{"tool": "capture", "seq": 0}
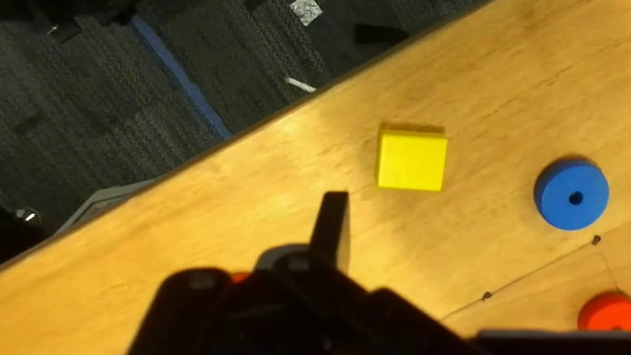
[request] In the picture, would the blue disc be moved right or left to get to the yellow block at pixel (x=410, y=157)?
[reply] Left
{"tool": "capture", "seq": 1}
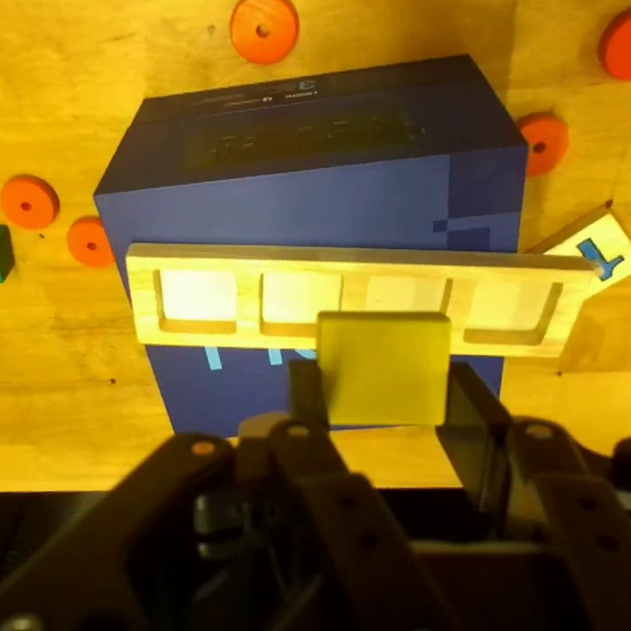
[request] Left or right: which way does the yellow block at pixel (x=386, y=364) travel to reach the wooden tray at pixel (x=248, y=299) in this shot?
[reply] Left
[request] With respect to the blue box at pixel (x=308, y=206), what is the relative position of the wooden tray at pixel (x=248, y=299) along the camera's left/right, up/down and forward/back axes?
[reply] 2.7 cm left, then 4.1 cm down, then 2.0 cm forward
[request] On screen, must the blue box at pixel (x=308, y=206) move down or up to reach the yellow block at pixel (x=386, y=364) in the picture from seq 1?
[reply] Down
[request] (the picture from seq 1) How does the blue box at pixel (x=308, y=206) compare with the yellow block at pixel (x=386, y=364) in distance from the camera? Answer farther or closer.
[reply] Farther
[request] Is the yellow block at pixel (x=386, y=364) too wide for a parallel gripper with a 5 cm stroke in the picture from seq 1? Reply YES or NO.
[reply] NO
